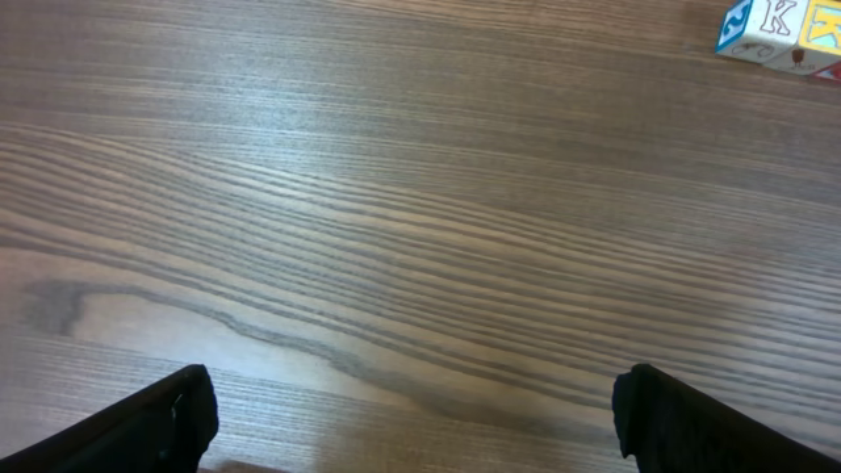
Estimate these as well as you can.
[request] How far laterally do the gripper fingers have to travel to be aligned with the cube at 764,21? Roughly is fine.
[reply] Right: 202 millimetres
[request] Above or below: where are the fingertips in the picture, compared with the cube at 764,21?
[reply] Below
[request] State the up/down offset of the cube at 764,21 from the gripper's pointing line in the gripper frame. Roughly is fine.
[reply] Up: 77 millimetres
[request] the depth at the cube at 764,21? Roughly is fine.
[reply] 249 millimetres
